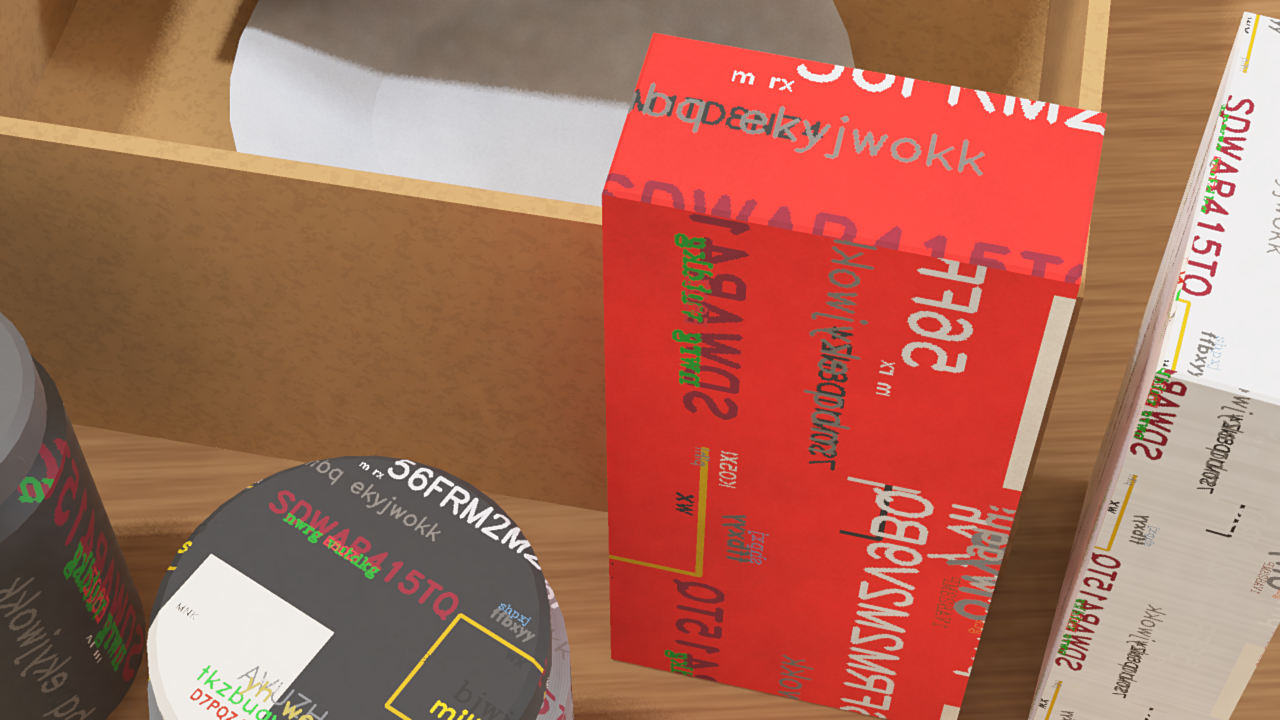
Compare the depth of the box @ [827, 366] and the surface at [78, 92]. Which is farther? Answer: The surface at [78, 92]
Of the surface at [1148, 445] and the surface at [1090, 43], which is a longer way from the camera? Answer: The surface at [1090, 43]
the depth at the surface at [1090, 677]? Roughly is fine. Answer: 46 centimeters
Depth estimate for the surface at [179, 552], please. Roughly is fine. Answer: 41 centimeters
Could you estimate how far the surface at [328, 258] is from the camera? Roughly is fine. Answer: 49 centimeters
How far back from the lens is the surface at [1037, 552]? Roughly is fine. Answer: 55 centimeters
